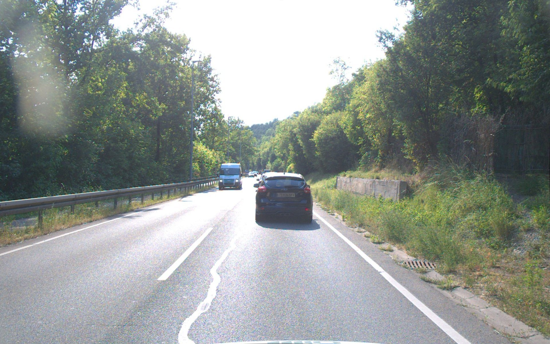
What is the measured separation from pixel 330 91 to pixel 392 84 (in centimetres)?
3330

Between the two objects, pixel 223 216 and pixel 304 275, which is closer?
pixel 304 275

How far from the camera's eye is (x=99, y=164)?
2747 cm

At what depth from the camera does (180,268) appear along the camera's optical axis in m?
7.16

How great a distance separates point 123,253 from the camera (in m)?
8.39

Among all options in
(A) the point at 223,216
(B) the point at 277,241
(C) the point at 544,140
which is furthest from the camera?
(A) the point at 223,216

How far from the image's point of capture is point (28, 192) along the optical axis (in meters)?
17.6

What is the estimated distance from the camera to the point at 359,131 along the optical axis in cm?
3494

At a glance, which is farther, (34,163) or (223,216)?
(34,163)

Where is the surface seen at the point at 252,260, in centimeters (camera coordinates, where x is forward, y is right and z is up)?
(791, -46, -149)

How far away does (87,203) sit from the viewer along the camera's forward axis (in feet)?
50.1

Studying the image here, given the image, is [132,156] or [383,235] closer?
[383,235]

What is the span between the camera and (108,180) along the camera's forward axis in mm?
26901

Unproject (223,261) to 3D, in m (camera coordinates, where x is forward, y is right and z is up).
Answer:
(7.81, -0.96, -1.48)

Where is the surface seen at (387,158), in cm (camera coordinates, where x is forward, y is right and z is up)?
(2749, 640, 61)

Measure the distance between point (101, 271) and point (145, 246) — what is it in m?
2.38

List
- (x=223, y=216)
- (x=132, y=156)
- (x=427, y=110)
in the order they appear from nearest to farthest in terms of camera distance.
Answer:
(x=223, y=216), (x=427, y=110), (x=132, y=156)

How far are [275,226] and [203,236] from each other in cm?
254

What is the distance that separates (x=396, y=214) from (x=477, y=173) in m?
2.31

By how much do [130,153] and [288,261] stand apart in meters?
23.3

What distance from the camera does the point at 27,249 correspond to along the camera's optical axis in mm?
9028

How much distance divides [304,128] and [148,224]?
41.1 m

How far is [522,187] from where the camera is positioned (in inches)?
451
